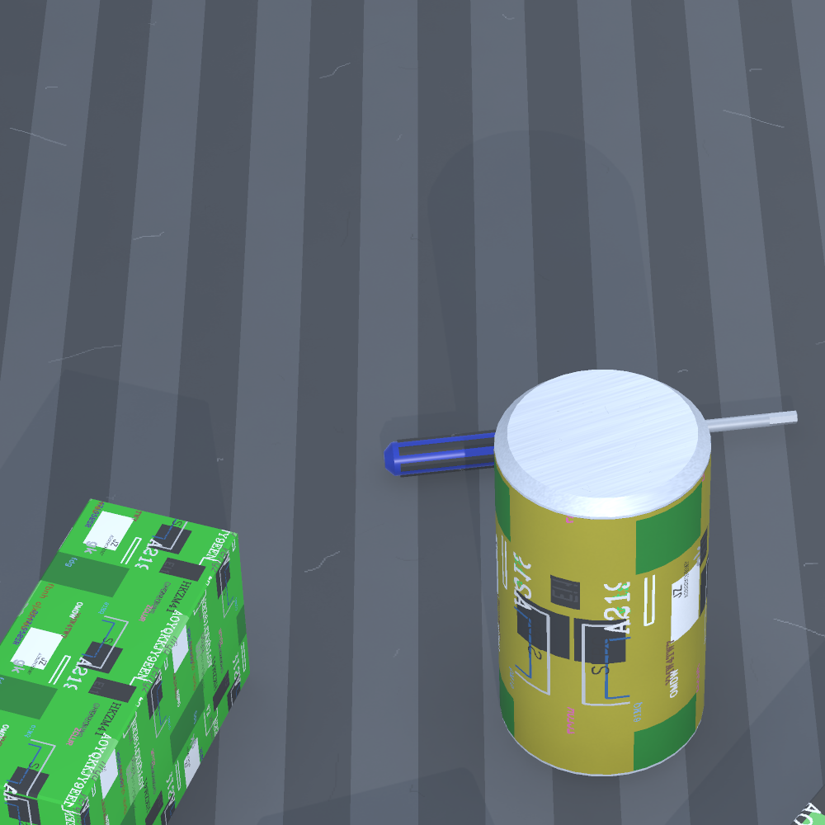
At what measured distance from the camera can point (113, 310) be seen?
4.528ft

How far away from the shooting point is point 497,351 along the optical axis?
4.450 feet

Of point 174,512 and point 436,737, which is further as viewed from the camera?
point 174,512

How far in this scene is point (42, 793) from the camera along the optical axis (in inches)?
43.95

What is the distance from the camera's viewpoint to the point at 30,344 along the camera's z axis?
136.8 centimetres

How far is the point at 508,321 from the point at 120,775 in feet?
0.972

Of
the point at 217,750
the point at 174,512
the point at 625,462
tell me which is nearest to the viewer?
the point at 625,462

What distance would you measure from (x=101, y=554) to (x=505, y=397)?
20.4 centimetres

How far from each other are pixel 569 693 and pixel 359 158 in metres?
0.333

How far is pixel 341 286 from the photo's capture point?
1386 mm

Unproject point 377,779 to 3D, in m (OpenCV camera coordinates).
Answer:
(-0.011, 0.117, 1.204)

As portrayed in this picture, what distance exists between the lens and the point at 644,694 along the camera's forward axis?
1.175 metres

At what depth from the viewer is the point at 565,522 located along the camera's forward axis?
1125 mm

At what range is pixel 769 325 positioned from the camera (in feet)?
4.470

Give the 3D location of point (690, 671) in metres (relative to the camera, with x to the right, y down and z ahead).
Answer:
(0.088, 0.082, 1.185)

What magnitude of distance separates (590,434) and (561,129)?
33.1 cm

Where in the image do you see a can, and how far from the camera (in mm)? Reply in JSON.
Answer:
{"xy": [602, 570], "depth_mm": 1135}

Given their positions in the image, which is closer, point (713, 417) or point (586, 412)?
point (586, 412)
